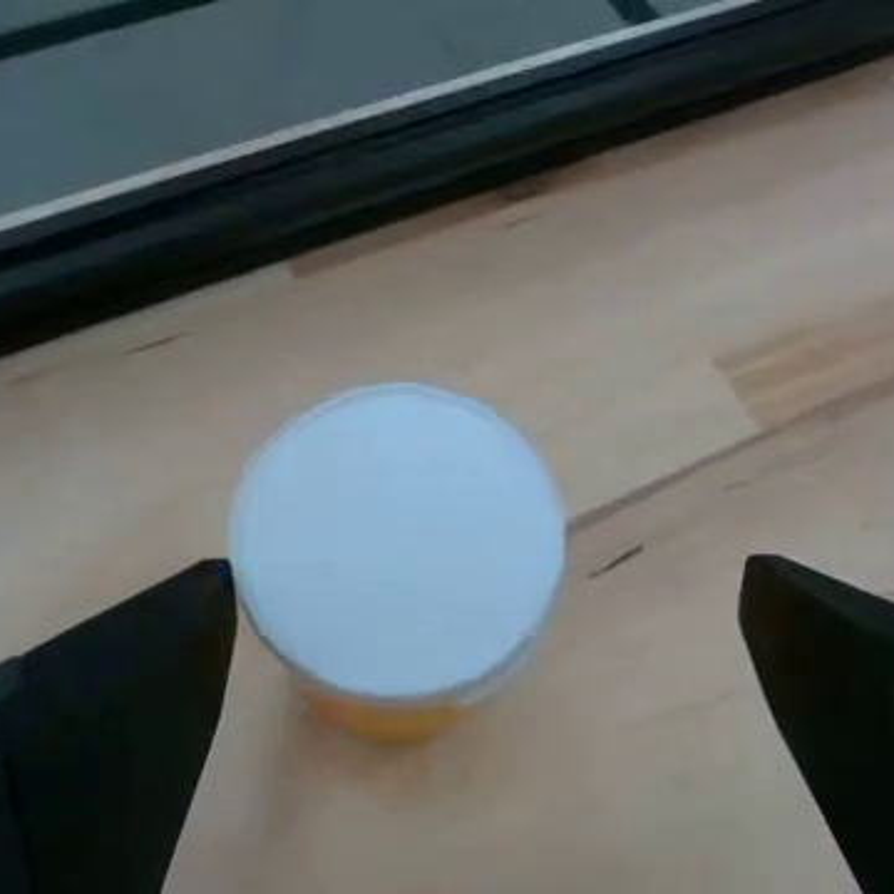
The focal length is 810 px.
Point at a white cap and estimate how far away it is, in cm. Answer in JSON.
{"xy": [398, 559], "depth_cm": 10.6}
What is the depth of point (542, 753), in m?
0.158
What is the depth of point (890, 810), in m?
0.077
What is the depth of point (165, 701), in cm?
8.5
